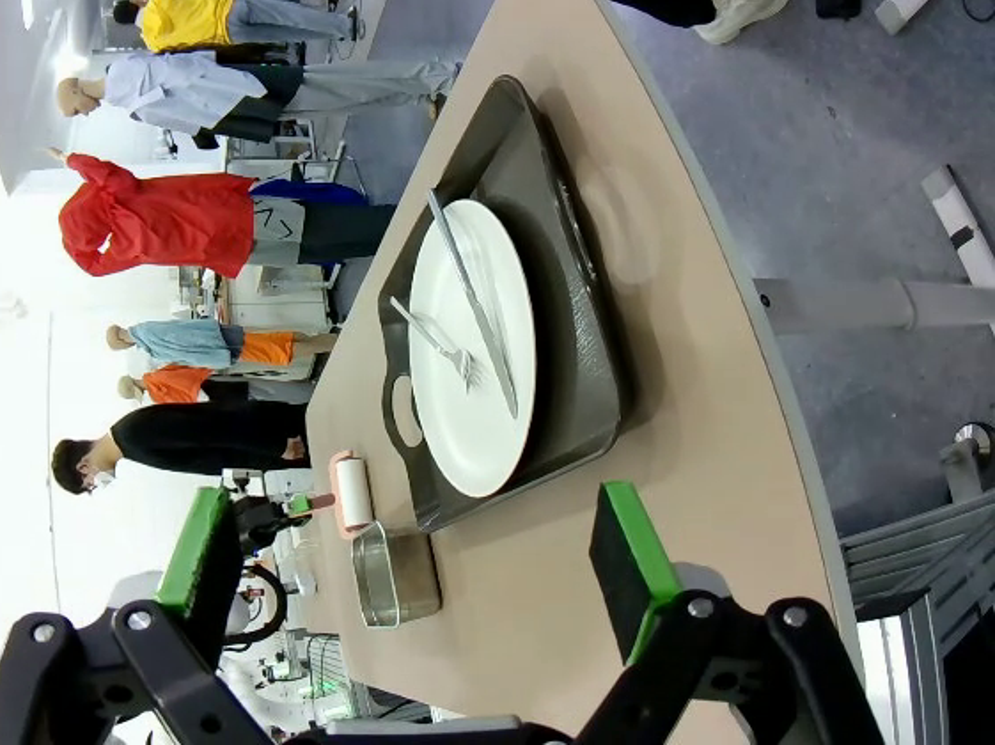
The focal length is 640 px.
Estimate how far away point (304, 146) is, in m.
4.679
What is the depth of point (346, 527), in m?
0.931
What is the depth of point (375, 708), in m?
2.016
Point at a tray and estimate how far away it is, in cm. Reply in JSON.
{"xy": [587, 375], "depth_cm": 41.9}
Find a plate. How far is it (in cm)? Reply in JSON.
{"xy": [463, 446], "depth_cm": 58.2}
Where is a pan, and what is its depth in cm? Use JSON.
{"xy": [396, 579], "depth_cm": 67.6}
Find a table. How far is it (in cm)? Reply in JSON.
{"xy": [712, 408], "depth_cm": 32.1}
